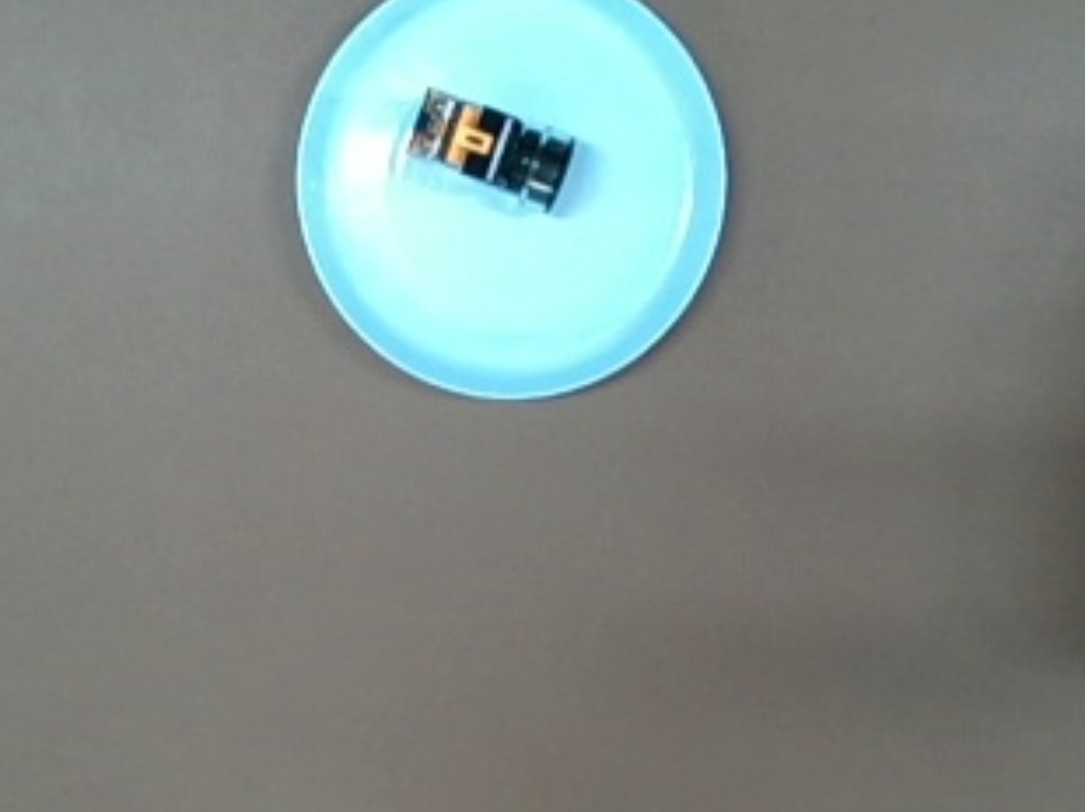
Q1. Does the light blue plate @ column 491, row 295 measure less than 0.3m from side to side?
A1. yes

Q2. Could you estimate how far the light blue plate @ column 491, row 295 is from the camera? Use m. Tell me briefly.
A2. Depth: 0.60m.

